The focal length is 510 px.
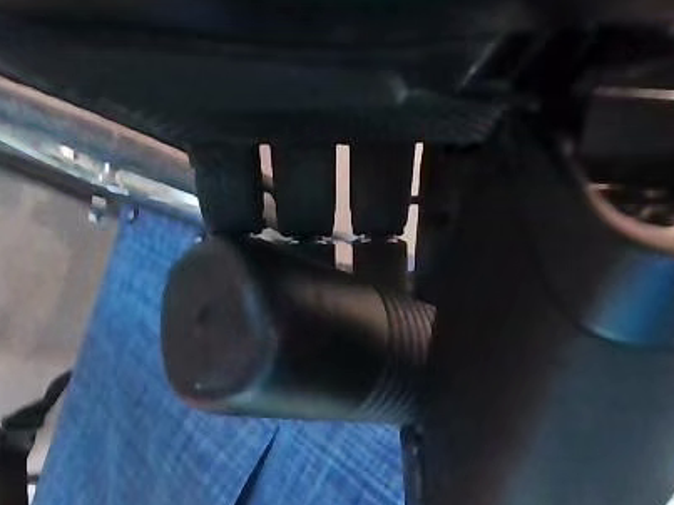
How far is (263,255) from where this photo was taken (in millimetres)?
93

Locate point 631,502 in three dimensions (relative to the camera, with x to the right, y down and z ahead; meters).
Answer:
(0.038, 0.032, 0.059)

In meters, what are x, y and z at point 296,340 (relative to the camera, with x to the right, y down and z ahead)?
(-0.006, 0.014, 0.078)

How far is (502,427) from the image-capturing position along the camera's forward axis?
65 mm

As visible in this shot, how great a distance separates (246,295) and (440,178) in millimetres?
46

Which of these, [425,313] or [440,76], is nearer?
[440,76]

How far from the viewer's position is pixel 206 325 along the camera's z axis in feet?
0.288

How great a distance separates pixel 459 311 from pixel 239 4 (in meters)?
0.048

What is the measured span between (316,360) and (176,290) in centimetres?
3.6

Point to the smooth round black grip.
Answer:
[290,351]

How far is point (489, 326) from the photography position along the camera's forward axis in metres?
0.068

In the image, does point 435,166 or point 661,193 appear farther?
point 435,166

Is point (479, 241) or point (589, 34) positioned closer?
point (589, 34)

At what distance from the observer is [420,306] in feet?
0.298

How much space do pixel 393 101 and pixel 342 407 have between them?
0.152ft

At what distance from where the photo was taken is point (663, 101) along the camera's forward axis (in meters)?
0.051

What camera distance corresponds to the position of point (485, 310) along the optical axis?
0.068 meters

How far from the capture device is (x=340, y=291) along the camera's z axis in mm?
90
